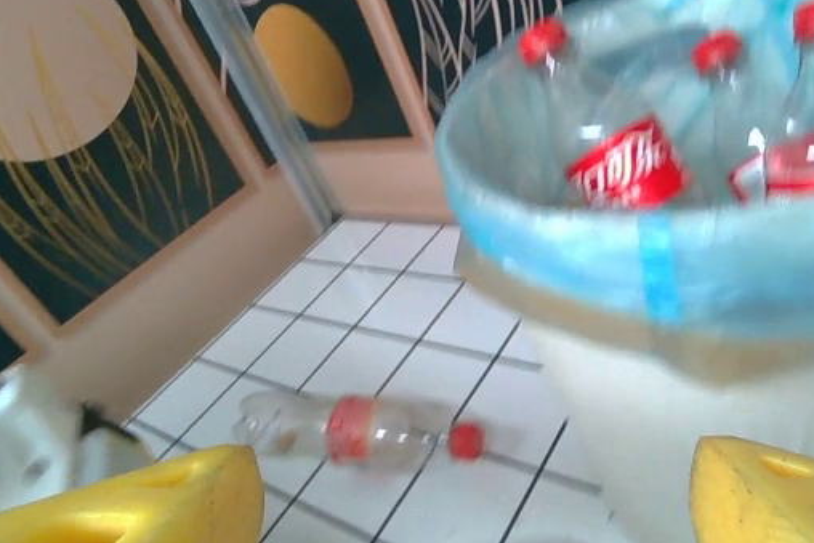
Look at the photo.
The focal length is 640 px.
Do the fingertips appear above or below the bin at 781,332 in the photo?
Below.

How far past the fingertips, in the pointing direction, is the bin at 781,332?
10.5 cm.

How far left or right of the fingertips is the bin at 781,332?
10.4 cm right.

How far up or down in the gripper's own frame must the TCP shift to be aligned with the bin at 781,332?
4.7 cm down.

